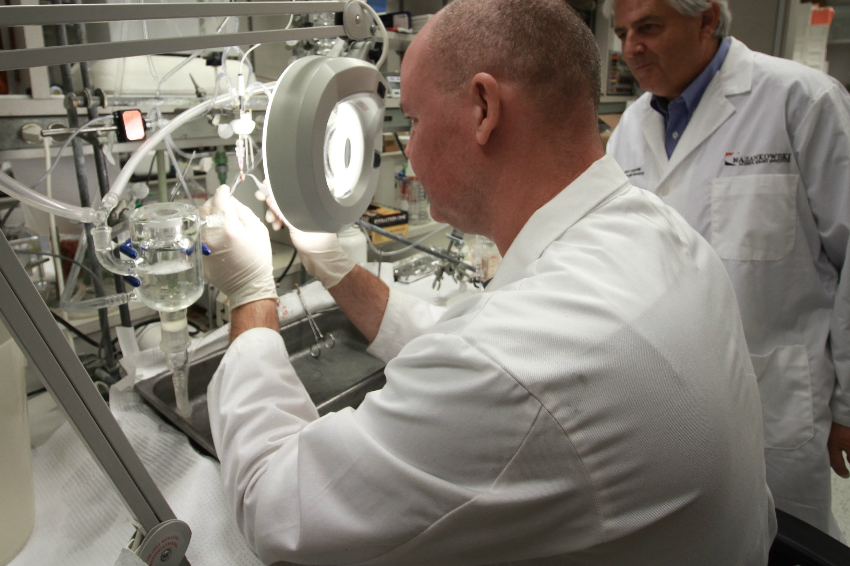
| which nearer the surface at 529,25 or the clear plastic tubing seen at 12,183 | The clear plastic tubing seen at 12,183. |
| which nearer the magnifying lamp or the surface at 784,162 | The magnifying lamp. |
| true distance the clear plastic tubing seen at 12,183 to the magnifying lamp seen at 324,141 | 35.9 centimetres. |
